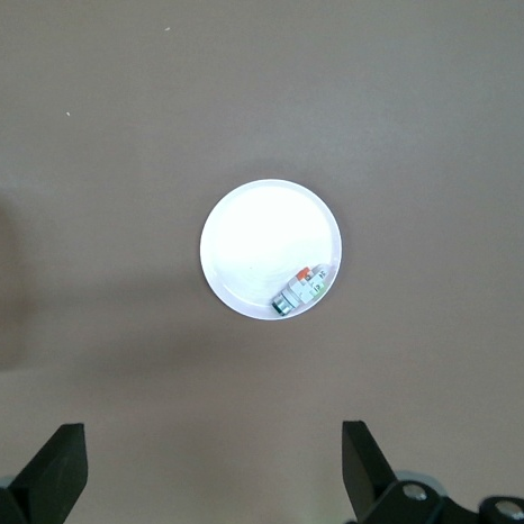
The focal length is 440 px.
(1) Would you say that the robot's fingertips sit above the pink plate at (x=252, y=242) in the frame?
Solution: no
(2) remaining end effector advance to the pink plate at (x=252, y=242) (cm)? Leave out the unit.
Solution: 42.8
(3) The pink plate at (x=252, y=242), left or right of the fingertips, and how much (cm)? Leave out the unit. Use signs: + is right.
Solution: 2.7
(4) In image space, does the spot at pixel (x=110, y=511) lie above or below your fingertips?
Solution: below
